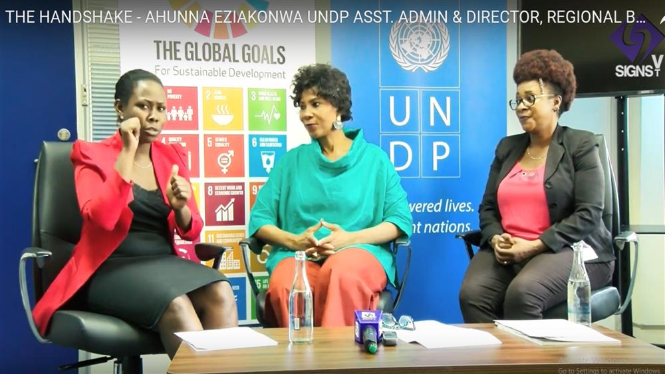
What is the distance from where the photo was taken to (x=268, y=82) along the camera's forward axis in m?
3.34

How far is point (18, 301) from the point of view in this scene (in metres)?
3.06

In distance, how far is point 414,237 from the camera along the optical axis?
3537 mm

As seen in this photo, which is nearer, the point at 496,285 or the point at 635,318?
the point at 496,285

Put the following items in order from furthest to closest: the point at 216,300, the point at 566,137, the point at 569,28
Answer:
the point at 569,28, the point at 566,137, the point at 216,300

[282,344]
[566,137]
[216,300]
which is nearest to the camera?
[282,344]

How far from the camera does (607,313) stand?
2.56 m

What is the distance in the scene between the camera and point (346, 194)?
2787 mm

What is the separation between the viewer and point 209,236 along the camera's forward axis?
3.29m

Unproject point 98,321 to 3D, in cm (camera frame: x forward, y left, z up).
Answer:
(206, 78, -45)

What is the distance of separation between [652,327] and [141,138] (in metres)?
3.15

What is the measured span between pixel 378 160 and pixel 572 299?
3.59ft

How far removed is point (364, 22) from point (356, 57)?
202mm

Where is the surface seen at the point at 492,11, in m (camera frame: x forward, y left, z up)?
(3.59, -0.92, 1.01)

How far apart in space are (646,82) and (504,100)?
0.73 m

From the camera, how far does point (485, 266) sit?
2709 mm

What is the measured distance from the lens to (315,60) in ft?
11.2

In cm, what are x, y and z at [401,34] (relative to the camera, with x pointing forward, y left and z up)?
(350, -39, 86)

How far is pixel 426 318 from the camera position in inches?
140

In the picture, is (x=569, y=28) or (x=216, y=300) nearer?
(x=216, y=300)

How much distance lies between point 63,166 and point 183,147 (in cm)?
82

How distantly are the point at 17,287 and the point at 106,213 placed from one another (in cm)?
120
